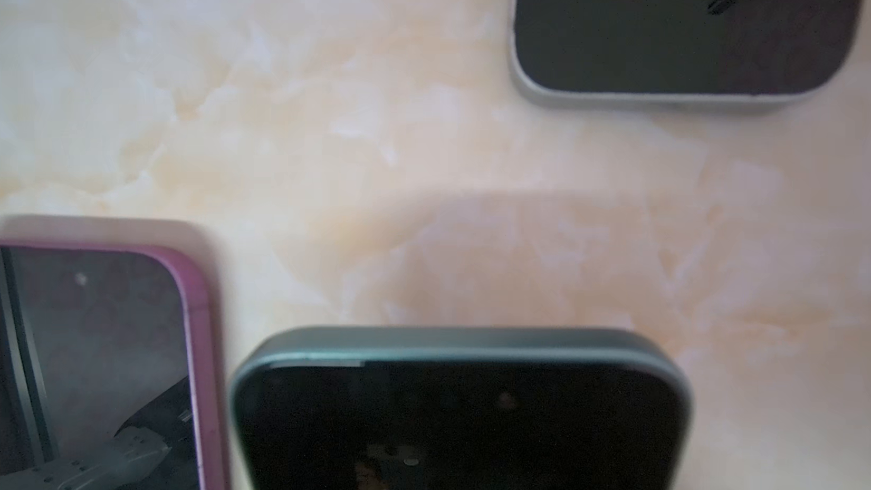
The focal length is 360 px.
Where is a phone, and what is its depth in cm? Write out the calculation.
Pixel: (613, 34)
Edges: (510, 36), (854, 36)
Size in pixels = 854 - 510 = 344 px
True size ≈ 6.7 cm
Depth = focal length · true size / size in pixels = 360 · 6.7 / 344 = 7.0 cm
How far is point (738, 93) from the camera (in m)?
0.073
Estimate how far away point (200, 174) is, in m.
0.091
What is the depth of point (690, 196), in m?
0.083
